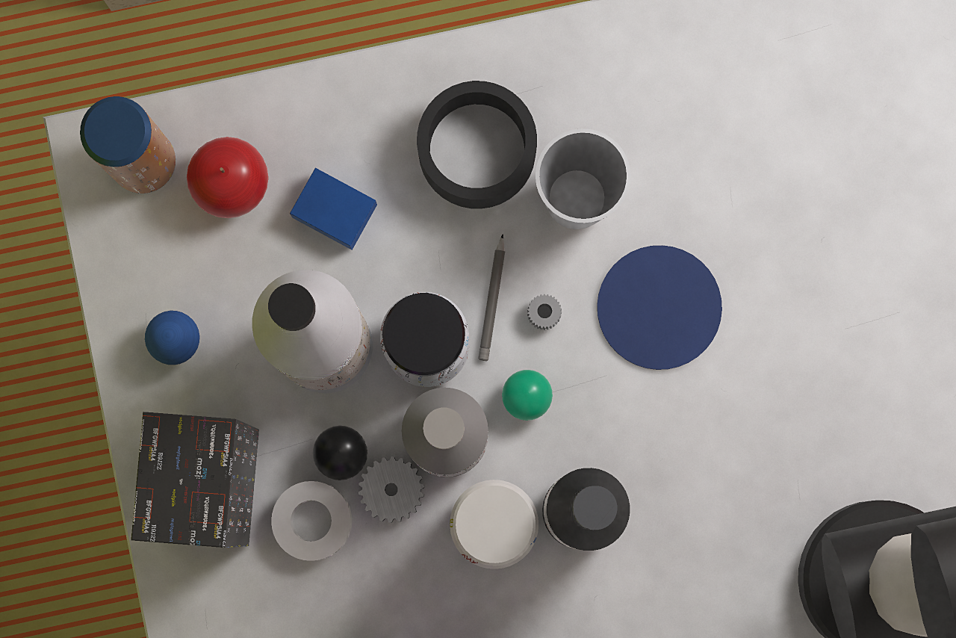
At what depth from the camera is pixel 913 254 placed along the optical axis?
1704 millimetres

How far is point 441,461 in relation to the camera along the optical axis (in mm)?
1581

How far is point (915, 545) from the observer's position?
123.6cm

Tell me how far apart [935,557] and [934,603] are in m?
0.041

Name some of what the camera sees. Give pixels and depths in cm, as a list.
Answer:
- block (333,208): 168.4 cm
- can (128,144): 157.9 cm

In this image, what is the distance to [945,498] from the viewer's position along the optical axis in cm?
168.5

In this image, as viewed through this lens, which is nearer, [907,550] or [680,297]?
[907,550]

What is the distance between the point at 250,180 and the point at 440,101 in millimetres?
160

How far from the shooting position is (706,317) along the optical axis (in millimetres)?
1696

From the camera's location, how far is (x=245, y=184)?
1657 mm

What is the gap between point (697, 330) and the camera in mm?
1695

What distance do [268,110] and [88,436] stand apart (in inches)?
29.63

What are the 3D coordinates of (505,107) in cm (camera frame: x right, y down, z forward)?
(2.2, -16.8, 169.2)

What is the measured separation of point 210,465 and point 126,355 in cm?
20.4

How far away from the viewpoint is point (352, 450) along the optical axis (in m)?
1.650

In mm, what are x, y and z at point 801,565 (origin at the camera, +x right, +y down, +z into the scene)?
(252, 192, 1663)

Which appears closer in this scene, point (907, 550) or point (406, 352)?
point (907, 550)

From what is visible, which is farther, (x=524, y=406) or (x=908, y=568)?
(x=524, y=406)
